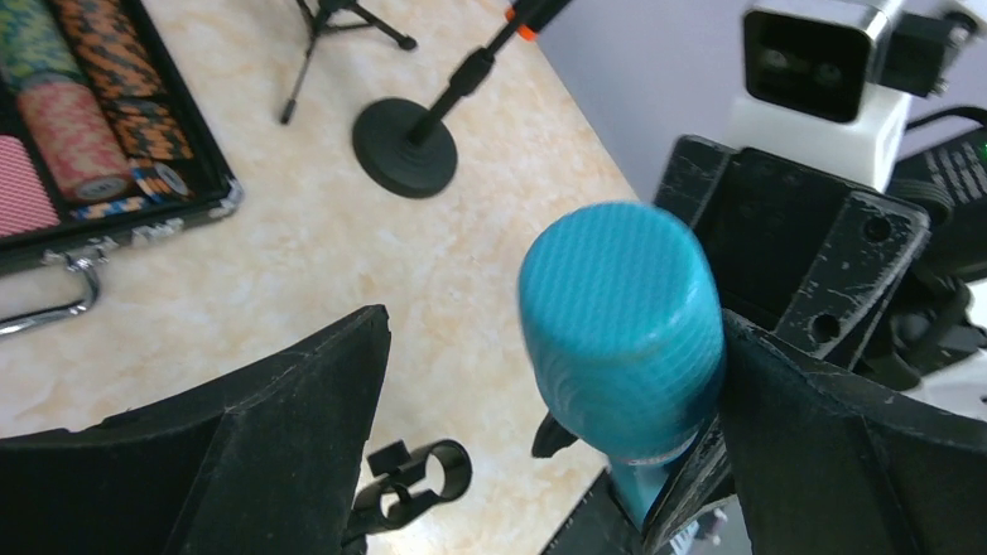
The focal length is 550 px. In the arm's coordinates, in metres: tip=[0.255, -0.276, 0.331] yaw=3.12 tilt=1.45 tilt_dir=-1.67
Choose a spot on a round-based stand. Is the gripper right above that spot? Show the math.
Round-based stand: at (412, 169)
Spot straight below the gripper: (541, 323)
Error right in the picture ≈ 0.055 m, ignoring height (the point only appears left of the landing spot because of the viewpoint)
Error up in the picture ≈ 0.285 m
Picture right, in the arm's axes = (cos(yaw), sin(yaw)) = (cos(3.12), sin(3.12)) = (-1.000, 0.022)
Picture up, in the arm's axes = (-sin(yaw), cos(yaw)) = (-0.022, -1.000)
Move = error right × picture right + error up × picture up = 0.055 × (-1.000, 0.022) + 0.285 × (-0.022, -1.000) = (-0.061, -0.284) m
Goal = tip + move = (0.255, -0.276) + (-0.061, -0.284) = (0.194, -0.560) m
Distance to move = √((-0.061)² + (-0.284)²) = 0.290 m
Lined up (within 0.02 m)? 0.290 ≥ 0.02, so no
